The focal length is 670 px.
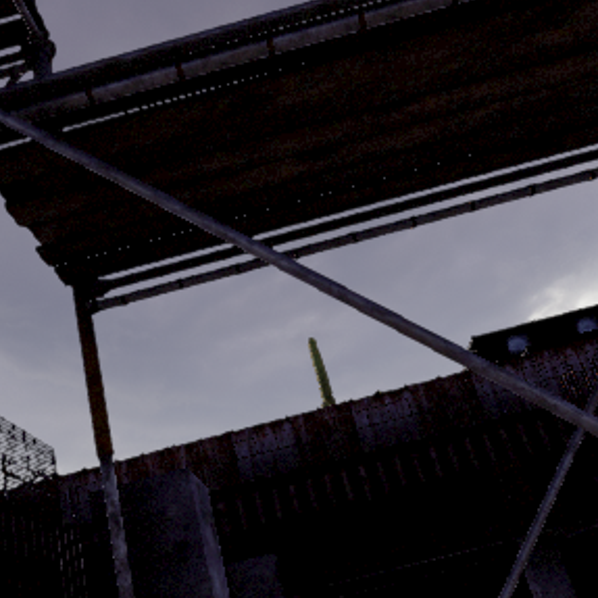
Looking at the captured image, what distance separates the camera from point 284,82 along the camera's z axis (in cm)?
300

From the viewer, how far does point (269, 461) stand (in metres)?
20.9

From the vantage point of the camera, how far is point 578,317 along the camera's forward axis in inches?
1096

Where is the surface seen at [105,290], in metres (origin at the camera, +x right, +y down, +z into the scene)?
(-1.16, -0.04, 3.94)

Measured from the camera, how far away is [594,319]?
91.1 feet

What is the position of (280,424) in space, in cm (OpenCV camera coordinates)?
(-66, 414, 2140)

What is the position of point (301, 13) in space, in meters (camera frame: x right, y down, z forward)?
(0.00, -1.06, 2.69)

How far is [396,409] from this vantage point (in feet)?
70.3

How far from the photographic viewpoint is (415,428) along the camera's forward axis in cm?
2110

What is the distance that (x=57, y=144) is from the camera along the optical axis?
2417 millimetres

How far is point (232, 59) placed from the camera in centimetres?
262

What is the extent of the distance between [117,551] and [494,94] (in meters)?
2.95

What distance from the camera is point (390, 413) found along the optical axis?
21.4m
